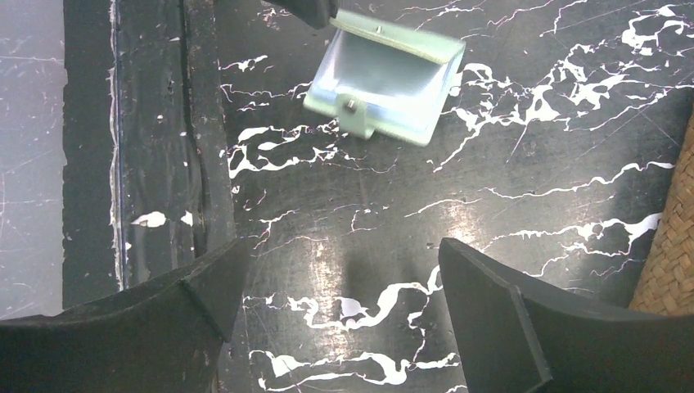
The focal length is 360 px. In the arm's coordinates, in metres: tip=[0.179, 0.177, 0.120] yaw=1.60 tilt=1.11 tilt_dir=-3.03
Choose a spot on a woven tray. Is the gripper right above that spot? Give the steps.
Woven tray: at (664, 294)
Going straight down, the gripper lands at: (366, 261)
Offset right in the picture ≈ 0.160 m
Offset up in the picture ≈ -0.023 m
Picture right, in the arm's axes = (cos(yaw), sin(yaw)) = (cos(1.60), sin(1.60)) = (-0.029, 1.000)
Picture up, in the arm's axes = (-sin(yaw), cos(yaw)) = (-1.000, -0.029)
Move = offset right * picture right + offset up * picture up = 0.160 * (-0.029, 1.000) + (-0.023) * (-1.000, -0.029) = (0.018, 0.161) m
New position = tip + move = (0.179, 0.177) + (0.018, 0.161) = (0.197, 0.338) m
Length of the move = sqrt(0.018^2 + 0.161^2) = 0.162 m
Lined up (within 0.02 m)? 0.162 >= 0.02, so no
